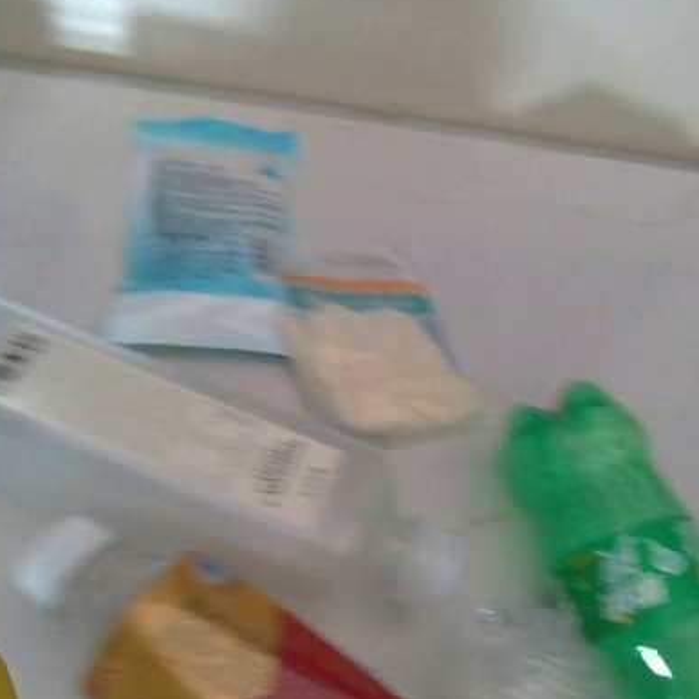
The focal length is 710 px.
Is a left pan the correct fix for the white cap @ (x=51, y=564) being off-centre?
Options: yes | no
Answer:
yes
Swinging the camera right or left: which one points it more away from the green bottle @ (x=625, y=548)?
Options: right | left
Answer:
left
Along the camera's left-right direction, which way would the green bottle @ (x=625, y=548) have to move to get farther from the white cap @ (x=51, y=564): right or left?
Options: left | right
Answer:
right
